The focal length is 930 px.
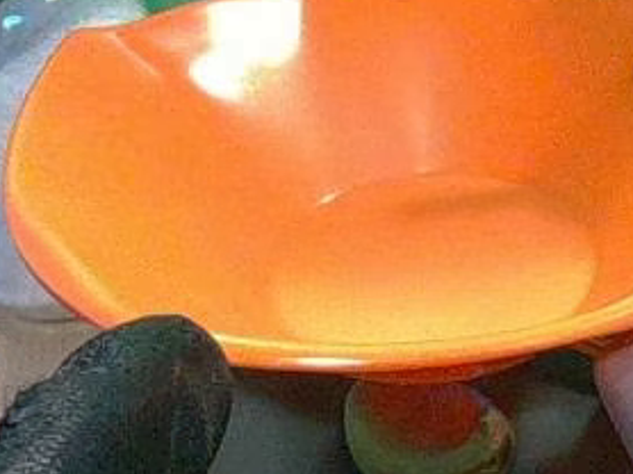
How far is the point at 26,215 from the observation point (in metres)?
0.183

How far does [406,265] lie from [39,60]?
141mm

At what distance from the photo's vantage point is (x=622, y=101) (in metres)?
0.253

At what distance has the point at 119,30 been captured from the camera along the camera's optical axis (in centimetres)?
26.2

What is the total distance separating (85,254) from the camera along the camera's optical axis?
18.3cm

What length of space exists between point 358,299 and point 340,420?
34mm

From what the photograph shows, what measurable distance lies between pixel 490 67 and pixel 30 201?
15.0cm

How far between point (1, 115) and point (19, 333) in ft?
0.309

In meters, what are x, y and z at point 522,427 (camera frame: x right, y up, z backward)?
(0.053, -0.049, -0.232)

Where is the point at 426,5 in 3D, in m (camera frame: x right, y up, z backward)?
(0.034, 0.070, -0.286)

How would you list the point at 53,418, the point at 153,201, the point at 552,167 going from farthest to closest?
the point at 552,167
the point at 153,201
the point at 53,418

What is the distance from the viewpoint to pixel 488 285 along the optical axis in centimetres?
23.7

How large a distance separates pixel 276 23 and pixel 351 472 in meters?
0.134

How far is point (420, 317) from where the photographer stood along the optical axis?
0.231 meters

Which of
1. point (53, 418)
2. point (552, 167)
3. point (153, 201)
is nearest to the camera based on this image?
point (53, 418)

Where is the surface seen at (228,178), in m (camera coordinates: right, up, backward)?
(-0.023, 0.015, -0.261)

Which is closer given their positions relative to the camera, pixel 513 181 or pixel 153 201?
pixel 153 201

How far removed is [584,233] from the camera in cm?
24.6

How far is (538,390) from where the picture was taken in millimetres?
240

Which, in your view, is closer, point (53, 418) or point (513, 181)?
point (53, 418)

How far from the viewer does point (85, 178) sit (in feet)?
0.716

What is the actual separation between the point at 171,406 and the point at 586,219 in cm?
18.6

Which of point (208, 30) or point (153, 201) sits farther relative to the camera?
point (208, 30)
